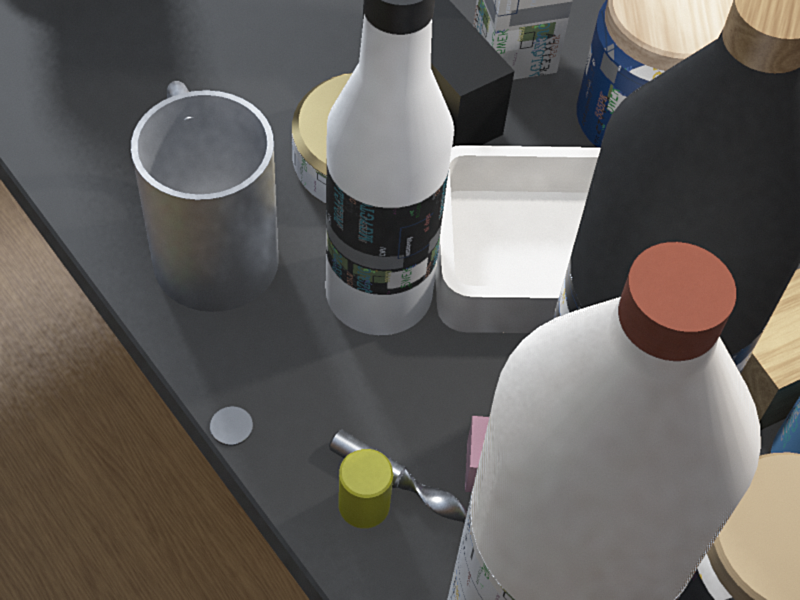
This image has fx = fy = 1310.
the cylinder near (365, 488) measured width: 25 mm
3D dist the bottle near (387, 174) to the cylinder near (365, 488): 150 mm
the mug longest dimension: 121 mm
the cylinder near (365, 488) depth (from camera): 622 mm
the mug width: 68 mm
